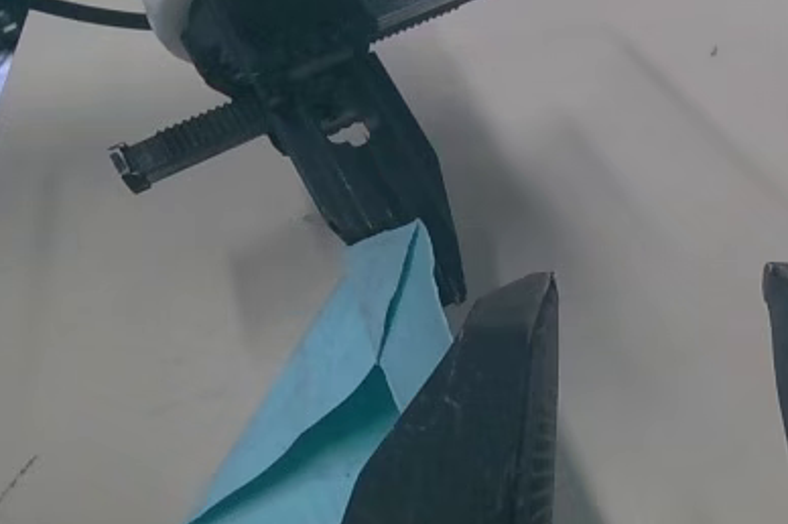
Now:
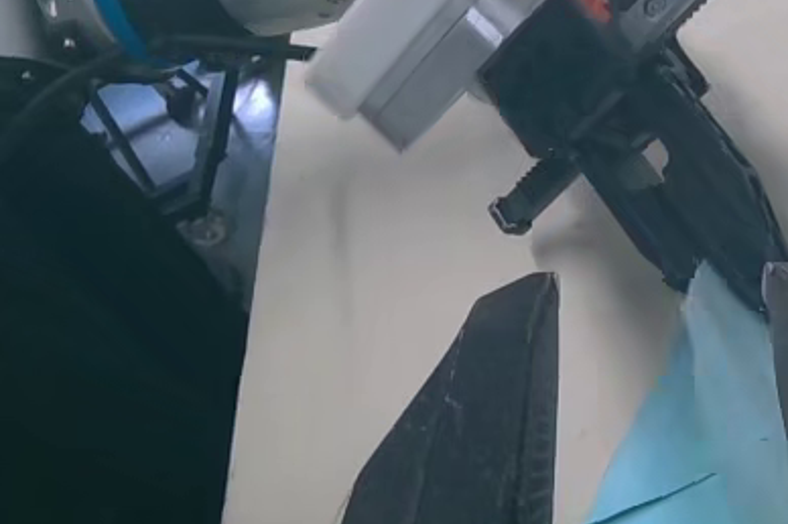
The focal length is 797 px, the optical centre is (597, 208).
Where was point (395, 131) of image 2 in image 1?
moved
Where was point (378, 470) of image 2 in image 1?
on the gripper
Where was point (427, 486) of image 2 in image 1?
on the gripper
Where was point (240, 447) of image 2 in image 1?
out of view
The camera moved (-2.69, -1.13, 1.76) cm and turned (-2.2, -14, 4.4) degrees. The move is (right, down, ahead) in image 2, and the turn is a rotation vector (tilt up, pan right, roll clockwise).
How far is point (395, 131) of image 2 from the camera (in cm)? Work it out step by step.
In image 1: it moved, so can't triangulate
Depth ≈ 16.9 cm
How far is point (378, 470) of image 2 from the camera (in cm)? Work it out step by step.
In image 1: it moves with the camera, so can't triangulate
Depth ≈ 6.6 cm
